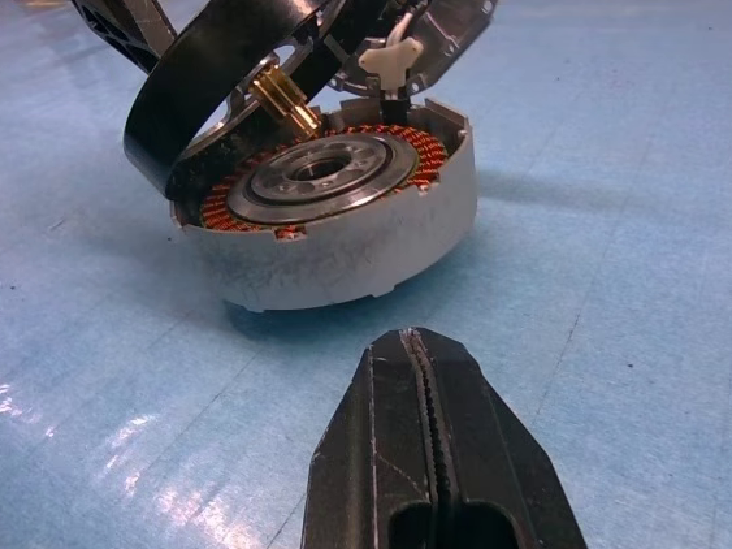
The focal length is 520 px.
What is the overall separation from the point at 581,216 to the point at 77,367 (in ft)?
0.576

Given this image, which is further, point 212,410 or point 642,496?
point 212,410

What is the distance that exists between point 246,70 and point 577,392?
0.110 metres

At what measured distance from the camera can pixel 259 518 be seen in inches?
4.39

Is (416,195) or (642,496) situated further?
(416,195)

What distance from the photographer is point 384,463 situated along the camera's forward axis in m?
0.063

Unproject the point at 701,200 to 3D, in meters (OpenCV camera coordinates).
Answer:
(0.118, -0.026, 0.185)

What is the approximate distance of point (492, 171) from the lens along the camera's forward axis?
0.714 ft

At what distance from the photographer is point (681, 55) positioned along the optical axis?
294 mm

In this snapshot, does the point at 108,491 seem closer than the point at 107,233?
Yes

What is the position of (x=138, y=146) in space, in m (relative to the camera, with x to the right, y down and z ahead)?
(-0.059, -0.033, 0.131)

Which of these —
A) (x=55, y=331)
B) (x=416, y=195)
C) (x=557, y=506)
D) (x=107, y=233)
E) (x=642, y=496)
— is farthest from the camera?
(x=107, y=233)

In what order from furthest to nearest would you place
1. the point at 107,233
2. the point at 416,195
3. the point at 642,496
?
the point at 107,233 → the point at 416,195 → the point at 642,496

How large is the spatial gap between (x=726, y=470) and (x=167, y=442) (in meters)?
0.129

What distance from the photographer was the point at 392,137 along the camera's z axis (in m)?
0.174

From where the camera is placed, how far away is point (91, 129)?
1.052ft

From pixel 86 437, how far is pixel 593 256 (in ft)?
0.524

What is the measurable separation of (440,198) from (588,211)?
76 millimetres

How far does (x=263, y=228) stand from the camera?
0.143m

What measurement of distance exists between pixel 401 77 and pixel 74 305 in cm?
14.0

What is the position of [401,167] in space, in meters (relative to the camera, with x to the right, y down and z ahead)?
(0.010, -0.032, 0.155)

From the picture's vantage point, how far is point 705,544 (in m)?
0.099

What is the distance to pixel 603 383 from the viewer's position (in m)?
0.129
